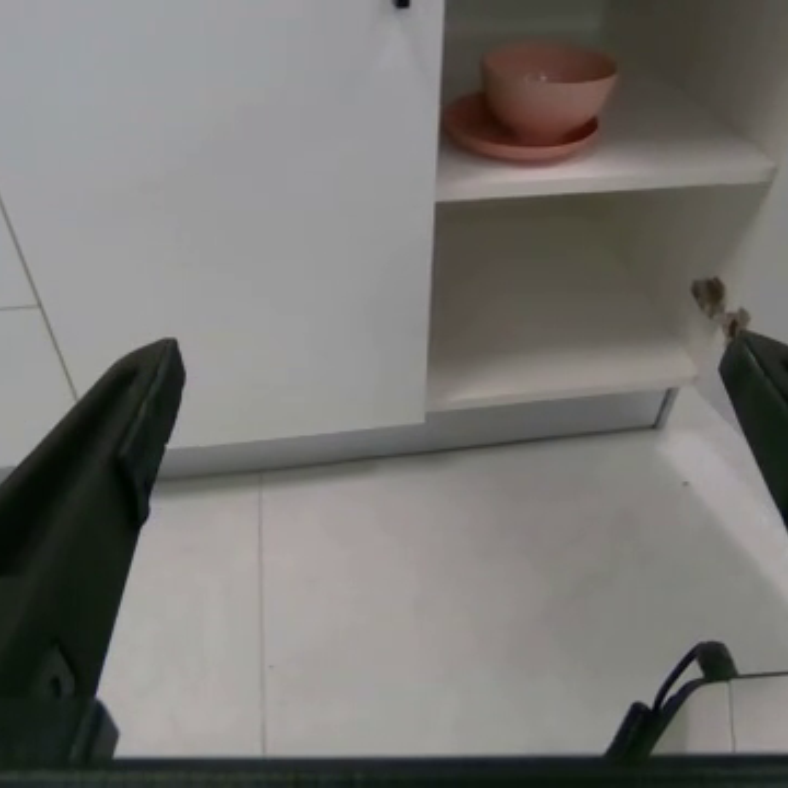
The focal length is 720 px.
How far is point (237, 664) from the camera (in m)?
0.743
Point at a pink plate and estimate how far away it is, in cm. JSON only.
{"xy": [476, 130], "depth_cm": 75.8}
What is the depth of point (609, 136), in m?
0.778
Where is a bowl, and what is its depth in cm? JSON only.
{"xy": [557, 95], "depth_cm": 70.5}
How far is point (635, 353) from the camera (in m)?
0.940
